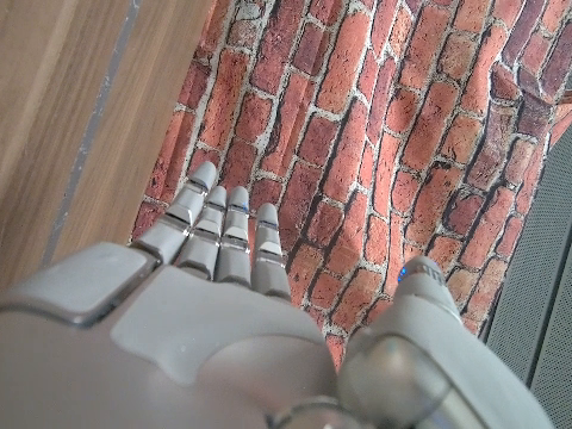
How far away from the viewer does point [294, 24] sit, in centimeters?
52.9 cm
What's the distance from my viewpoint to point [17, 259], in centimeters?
18.9 cm
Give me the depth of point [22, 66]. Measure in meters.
0.145 m
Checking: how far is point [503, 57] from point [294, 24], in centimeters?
49.8 cm
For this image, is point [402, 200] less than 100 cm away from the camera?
Yes
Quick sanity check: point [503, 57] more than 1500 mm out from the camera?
No
